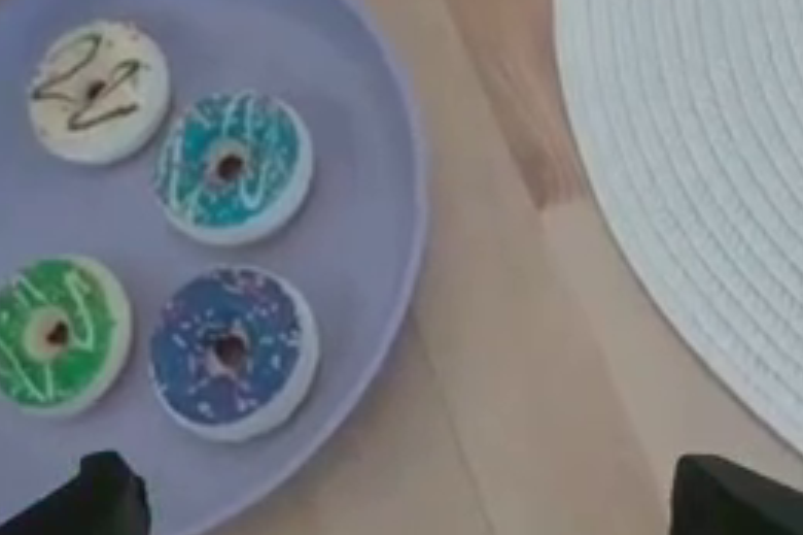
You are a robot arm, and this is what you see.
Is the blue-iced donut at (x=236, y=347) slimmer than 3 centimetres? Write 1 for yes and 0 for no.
0
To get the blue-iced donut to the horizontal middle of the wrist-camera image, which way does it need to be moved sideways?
right
